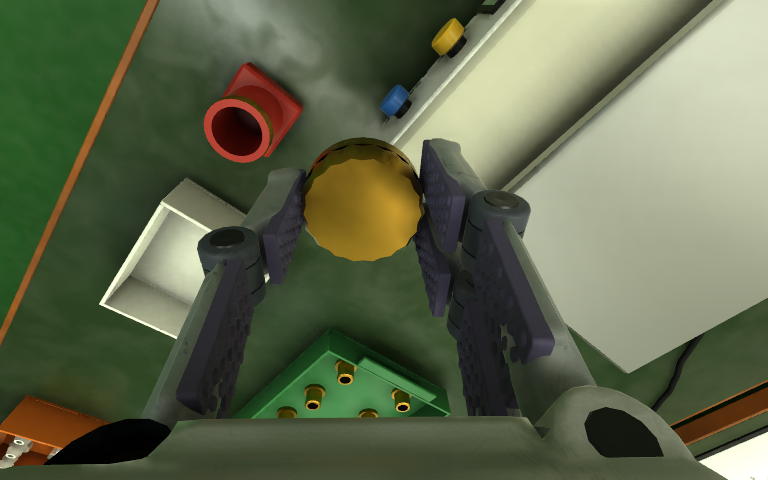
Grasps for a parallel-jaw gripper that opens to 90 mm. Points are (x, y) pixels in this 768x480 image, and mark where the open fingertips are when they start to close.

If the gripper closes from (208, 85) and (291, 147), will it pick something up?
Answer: Yes

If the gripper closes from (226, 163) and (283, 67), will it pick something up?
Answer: Yes

